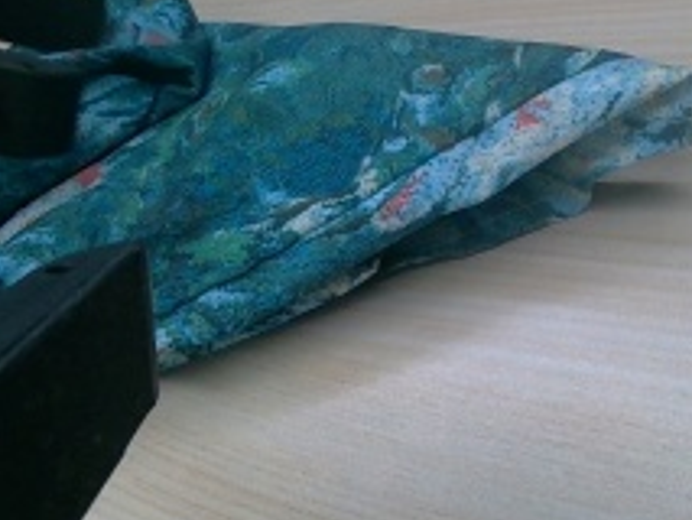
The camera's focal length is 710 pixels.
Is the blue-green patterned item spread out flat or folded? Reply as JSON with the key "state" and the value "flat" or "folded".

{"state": "folded"}

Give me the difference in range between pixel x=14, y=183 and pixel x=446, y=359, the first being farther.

Around 5.3 cm.

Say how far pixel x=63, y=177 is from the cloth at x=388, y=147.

Around 9.9 cm.

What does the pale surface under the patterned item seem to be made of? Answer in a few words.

Light-coloured wood or wood-effect laminate

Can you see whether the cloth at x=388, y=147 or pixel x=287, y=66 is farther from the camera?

Pixel x=287, y=66.

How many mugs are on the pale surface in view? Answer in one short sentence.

There are no mugs in view.

